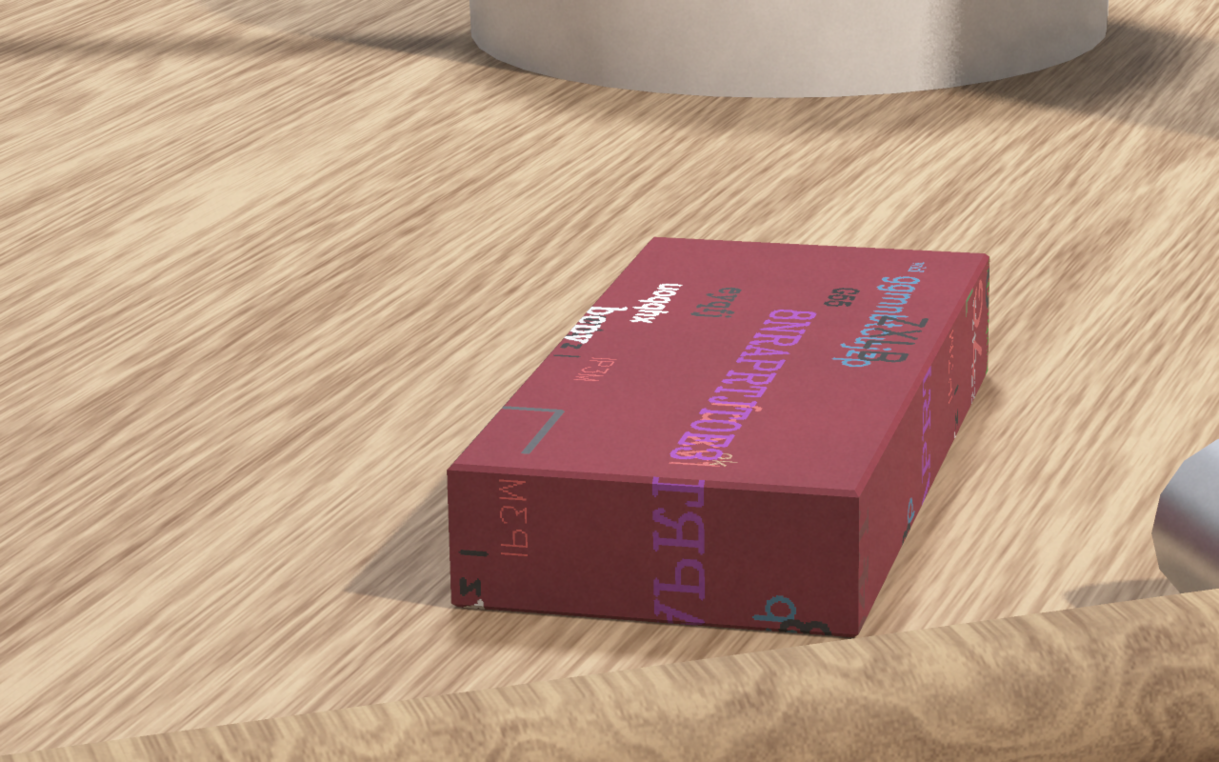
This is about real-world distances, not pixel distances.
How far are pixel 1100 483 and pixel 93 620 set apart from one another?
16.6 cm

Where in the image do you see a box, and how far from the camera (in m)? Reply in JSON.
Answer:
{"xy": [726, 438], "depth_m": 0.534}

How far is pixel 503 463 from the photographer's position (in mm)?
525

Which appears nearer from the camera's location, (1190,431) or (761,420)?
(761,420)

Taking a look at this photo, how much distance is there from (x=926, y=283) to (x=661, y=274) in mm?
46

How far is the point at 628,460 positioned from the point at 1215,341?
0.169 meters

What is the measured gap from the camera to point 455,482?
0.525 m

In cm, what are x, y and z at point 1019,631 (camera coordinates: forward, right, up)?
(45.1, 5.2, -3.2)

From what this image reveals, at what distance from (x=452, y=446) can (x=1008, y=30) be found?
29.7cm

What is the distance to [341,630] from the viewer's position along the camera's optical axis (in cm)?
52.4

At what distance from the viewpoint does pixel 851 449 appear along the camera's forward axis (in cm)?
52.8

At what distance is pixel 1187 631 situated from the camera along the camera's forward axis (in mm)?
454

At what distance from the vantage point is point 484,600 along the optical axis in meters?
0.530

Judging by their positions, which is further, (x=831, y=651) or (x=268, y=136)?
(x=268, y=136)

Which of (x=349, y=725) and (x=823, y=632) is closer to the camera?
(x=349, y=725)

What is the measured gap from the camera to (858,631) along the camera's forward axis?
1.695 ft

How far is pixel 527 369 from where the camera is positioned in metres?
0.645

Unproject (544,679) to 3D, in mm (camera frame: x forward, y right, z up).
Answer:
(505, -9, -43)
